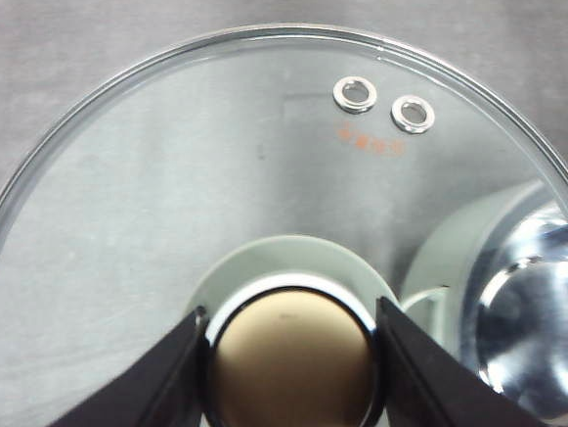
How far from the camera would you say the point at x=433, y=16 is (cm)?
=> Depth: 44.8 cm.
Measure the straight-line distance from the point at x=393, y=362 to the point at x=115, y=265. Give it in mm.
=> 352 mm or so.
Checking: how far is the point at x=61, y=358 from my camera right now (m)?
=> I'd say 0.389 m.
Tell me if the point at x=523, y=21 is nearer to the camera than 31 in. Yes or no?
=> Yes.
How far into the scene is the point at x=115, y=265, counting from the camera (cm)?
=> 40.6 cm or so.
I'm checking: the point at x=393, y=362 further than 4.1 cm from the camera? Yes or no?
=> Yes.
